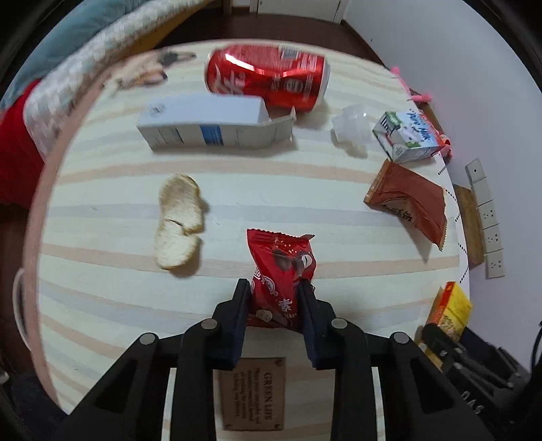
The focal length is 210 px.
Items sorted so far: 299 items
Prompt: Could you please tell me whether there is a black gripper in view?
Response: Yes, there is a black gripper in view.

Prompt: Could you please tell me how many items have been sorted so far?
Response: So far, 299 items have been sorted.

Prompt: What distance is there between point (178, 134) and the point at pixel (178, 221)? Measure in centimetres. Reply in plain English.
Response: Around 7.3 cm, point to point.

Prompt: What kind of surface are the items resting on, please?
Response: They are resting on a rounded tabletop with pale stripes.

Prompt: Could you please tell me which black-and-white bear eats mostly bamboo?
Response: The giant panda eats mostly bamboo.

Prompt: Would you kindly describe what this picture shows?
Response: The picture shows a black gripper reaching over a pale striped table scattered with packets, small boxes and other little items, with a second gripper at the lower right.

